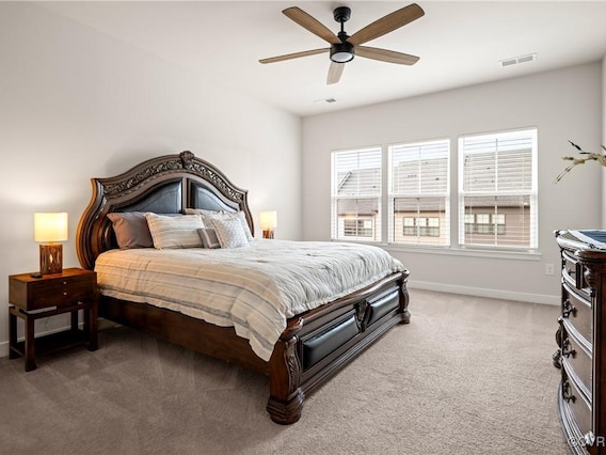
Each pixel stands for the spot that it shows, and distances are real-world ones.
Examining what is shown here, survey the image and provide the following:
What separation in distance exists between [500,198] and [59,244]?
5.12 m

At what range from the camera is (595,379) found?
1.41 metres

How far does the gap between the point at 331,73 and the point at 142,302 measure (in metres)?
2.70

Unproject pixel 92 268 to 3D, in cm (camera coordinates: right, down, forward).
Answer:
(-202, 39, 329)

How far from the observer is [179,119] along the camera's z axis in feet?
14.0

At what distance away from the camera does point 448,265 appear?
16.7 ft

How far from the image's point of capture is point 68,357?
8.98 ft

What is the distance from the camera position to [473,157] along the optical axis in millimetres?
4960

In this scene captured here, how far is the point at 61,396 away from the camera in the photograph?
2144mm

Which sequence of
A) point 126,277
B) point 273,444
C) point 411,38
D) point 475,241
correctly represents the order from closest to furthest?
1. point 273,444
2. point 126,277
3. point 411,38
4. point 475,241

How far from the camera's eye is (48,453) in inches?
64.5

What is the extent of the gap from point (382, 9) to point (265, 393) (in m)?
3.16

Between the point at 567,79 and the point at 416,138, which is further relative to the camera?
the point at 416,138

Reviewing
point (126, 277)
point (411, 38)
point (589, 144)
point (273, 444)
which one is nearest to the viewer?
point (273, 444)

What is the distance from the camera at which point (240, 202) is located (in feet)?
16.1

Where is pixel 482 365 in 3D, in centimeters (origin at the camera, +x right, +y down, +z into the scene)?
(135, 104, 267)

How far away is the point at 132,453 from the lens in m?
1.65

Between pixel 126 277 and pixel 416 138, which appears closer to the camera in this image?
pixel 126 277

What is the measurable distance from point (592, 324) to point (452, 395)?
3.47ft

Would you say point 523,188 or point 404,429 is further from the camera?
point 523,188

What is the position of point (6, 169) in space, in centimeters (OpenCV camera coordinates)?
(-245, -48, 282)

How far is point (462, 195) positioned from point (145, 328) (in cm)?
437

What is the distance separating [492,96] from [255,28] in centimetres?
330
